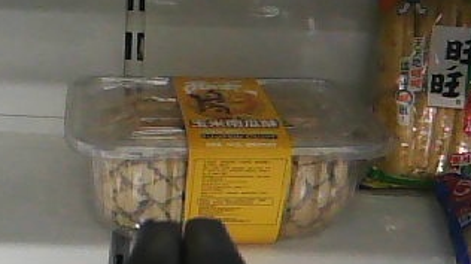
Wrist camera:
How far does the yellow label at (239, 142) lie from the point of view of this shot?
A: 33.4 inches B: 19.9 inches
B
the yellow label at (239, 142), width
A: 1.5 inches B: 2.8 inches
B
